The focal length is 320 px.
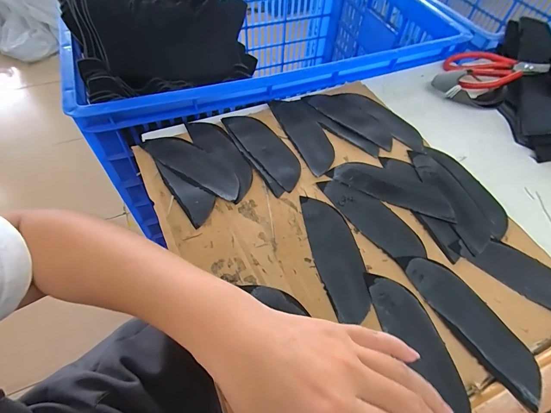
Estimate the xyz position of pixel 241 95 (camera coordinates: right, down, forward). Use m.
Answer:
(-0.051, -0.165, 0.473)

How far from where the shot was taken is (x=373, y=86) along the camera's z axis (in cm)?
50.9

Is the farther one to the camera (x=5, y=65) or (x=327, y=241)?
(x=5, y=65)

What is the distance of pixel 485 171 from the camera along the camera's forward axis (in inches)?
16.34

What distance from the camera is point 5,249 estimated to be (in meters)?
0.225

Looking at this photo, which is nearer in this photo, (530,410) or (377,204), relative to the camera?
(530,410)

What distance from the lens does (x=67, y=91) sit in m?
0.415

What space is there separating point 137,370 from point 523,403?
1.338ft

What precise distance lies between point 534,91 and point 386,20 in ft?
1.414

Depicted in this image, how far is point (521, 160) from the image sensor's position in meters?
0.429

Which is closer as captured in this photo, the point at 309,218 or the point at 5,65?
the point at 309,218

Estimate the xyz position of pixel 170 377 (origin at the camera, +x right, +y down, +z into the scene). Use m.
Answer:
(-0.138, 0.223, 0.414)

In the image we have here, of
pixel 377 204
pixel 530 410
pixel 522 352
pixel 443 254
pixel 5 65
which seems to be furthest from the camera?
pixel 5 65

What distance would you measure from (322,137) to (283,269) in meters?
0.197

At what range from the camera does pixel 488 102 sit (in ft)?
1.601

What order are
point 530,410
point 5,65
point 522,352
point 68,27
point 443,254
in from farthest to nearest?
point 5,65 → point 68,27 → point 443,254 → point 522,352 → point 530,410

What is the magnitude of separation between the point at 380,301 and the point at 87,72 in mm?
481

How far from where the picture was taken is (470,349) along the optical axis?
279 mm

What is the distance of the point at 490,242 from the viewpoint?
1.113 feet

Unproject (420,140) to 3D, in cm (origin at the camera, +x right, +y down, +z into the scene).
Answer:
(19.8, -9.0, 43.4)

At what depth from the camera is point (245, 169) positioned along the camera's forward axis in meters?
0.388

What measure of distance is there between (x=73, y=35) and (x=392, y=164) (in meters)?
0.504

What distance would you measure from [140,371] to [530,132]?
611mm
